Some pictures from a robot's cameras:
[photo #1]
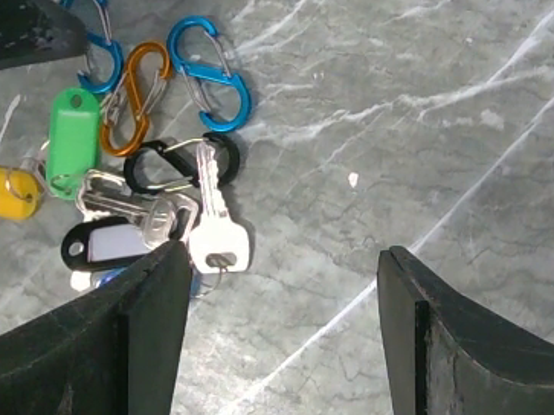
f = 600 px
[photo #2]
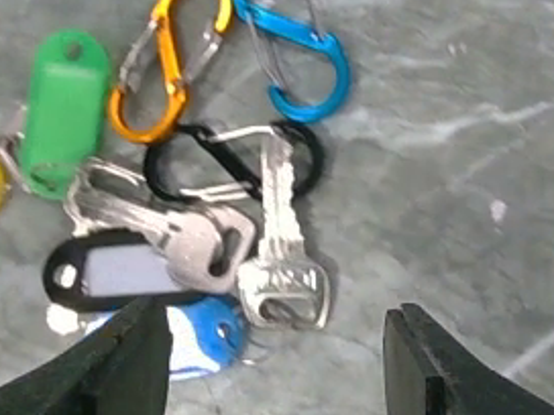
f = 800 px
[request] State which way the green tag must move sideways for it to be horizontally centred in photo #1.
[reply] Right
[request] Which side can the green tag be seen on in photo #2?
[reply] Left
